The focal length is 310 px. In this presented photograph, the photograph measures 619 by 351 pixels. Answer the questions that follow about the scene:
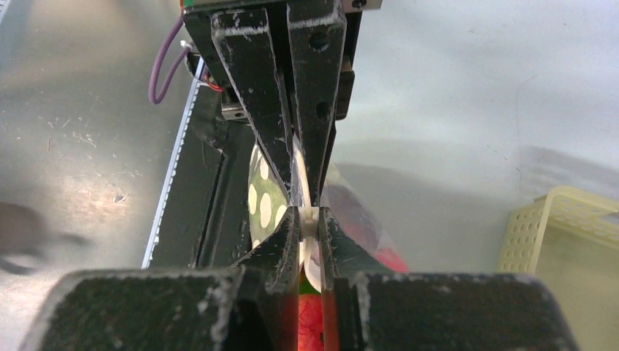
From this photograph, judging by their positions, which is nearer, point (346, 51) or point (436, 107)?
point (346, 51)

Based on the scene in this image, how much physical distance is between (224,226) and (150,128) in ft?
0.583

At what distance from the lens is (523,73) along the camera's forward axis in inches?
16.69

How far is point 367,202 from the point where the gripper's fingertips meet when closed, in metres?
0.258

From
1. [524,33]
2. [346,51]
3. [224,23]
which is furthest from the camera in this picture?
[524,33]

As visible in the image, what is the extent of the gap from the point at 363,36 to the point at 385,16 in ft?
0.150

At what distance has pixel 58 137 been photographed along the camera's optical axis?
44.1 centimetres

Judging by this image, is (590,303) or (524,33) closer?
(590,303)

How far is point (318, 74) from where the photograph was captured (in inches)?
5.05

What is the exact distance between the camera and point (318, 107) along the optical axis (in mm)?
143

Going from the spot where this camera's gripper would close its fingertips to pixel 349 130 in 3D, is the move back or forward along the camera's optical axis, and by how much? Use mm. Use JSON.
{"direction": "forward", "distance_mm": 271}

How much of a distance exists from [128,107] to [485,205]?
19.66 inches

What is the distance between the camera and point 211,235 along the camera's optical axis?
398 mm

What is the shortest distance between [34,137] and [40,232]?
0.138m

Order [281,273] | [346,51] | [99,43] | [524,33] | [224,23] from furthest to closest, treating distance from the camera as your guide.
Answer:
[99,43], [524,33], [346,51], [224,23], [281,273]

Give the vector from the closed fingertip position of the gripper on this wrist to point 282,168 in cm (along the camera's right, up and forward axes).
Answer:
(-1.4, 2.1, 0.7)

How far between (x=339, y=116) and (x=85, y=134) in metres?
0.414

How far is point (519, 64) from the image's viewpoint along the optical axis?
427 mm

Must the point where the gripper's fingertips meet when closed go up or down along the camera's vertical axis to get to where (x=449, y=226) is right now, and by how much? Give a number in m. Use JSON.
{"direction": "down", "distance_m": 0.044}

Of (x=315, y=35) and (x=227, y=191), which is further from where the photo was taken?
(x=227, y=191)

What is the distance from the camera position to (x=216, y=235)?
0.398 metres

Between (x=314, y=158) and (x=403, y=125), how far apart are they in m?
0.295

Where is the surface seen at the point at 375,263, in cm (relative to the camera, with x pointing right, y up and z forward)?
(1.7, -2.3, 8.2)

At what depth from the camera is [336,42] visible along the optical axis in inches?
4.65

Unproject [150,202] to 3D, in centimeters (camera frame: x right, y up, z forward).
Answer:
(-21.4, -3.3, 41.2)

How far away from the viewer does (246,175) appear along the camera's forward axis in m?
0.415

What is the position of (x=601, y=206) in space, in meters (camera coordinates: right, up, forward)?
(0.282, -0.029, 0.303)
